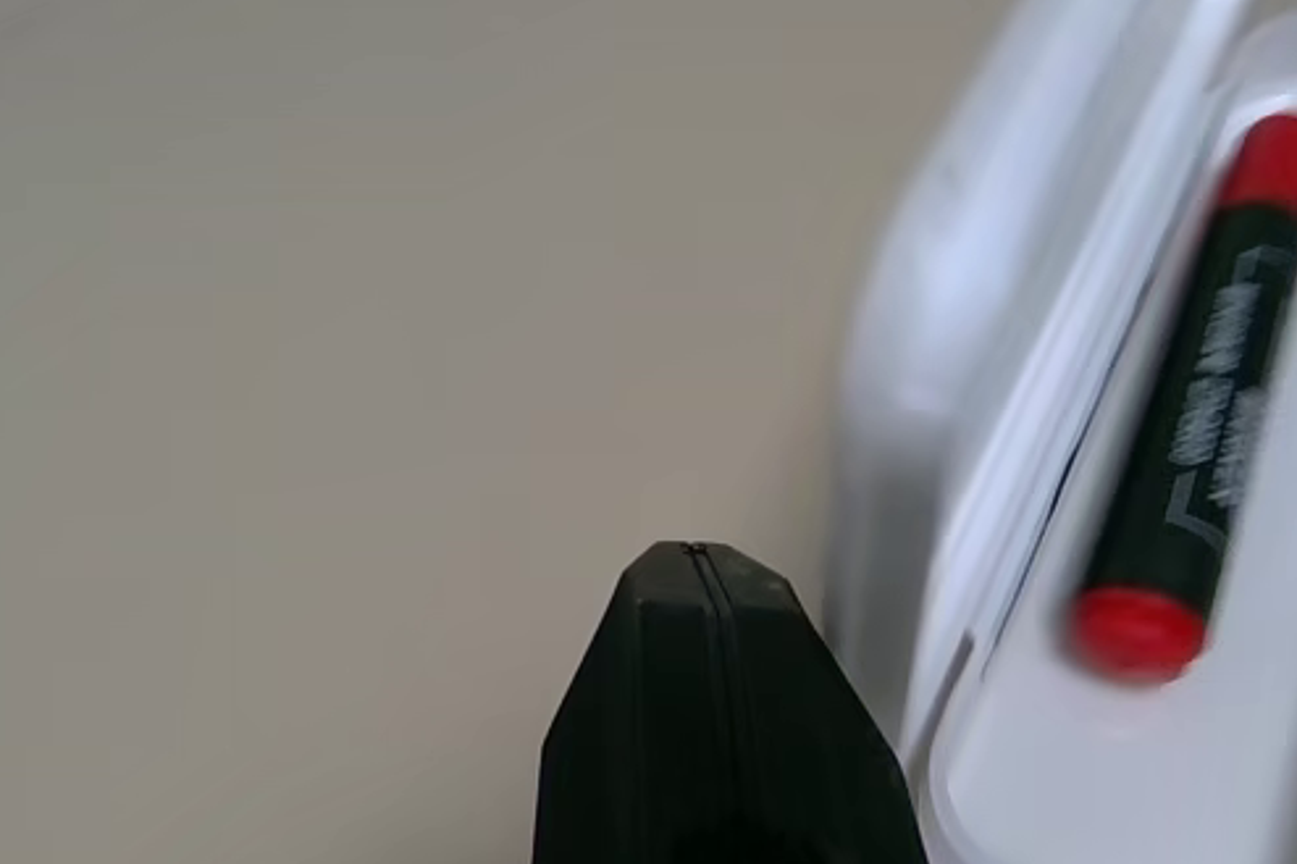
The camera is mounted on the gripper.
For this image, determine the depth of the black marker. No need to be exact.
15 centimetres
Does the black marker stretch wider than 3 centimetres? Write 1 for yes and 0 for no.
0
